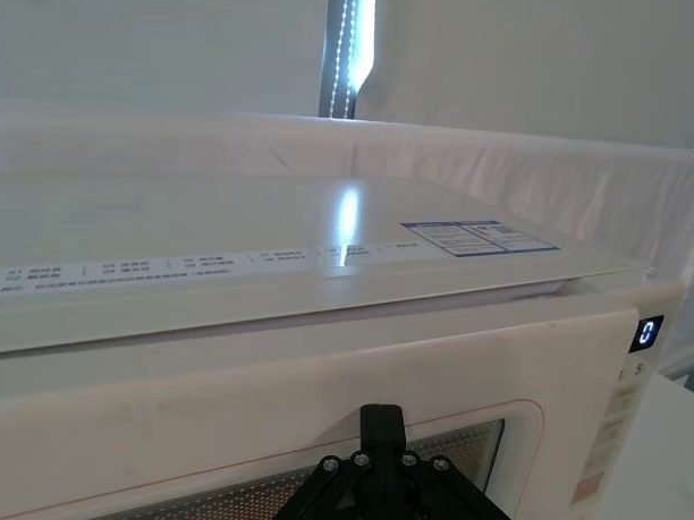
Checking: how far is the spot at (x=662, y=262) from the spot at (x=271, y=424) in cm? 110.1 cm
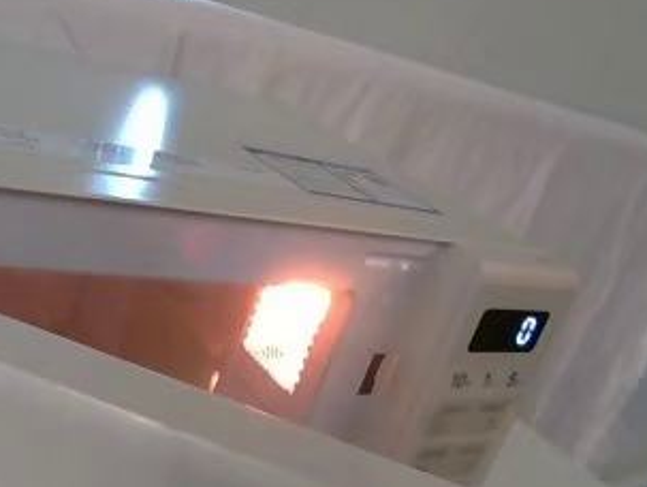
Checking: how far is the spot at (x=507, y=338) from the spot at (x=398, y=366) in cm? 6.4 cm
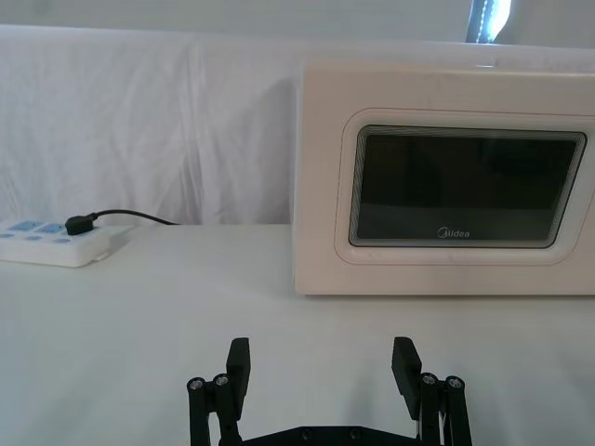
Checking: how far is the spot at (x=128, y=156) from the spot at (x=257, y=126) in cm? 23.0 cm
